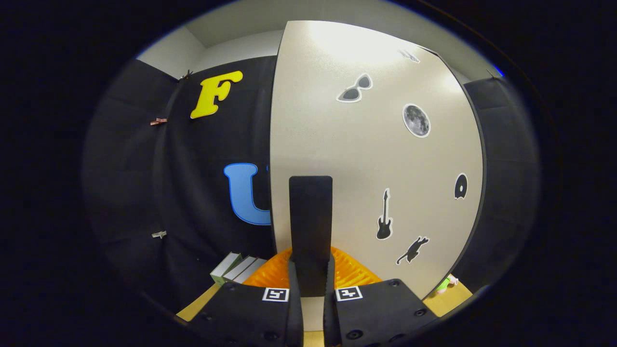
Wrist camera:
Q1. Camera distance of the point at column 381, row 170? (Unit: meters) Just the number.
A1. 0.143

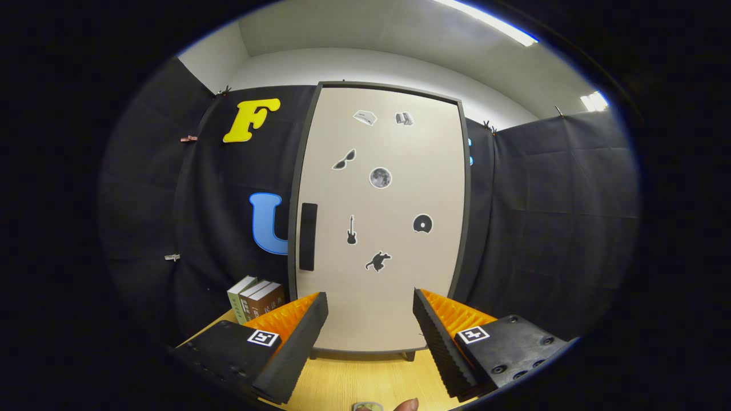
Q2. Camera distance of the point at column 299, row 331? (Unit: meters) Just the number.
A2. 0.079

